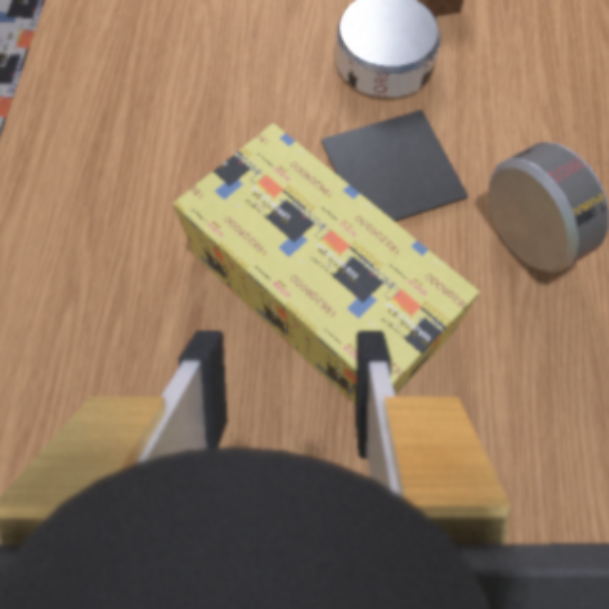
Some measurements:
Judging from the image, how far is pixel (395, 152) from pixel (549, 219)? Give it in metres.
0.142
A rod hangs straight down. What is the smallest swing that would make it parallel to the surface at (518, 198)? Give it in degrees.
0
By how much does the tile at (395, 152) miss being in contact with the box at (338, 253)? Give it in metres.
0.013
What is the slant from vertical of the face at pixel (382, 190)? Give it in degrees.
90
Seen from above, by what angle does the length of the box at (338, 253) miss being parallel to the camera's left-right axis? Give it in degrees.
45
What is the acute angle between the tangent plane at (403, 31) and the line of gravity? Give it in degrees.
90
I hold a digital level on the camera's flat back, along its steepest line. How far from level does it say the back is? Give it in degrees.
23
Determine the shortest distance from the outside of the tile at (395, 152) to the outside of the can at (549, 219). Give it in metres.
0.021
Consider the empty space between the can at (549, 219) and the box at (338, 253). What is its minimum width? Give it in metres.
0.073
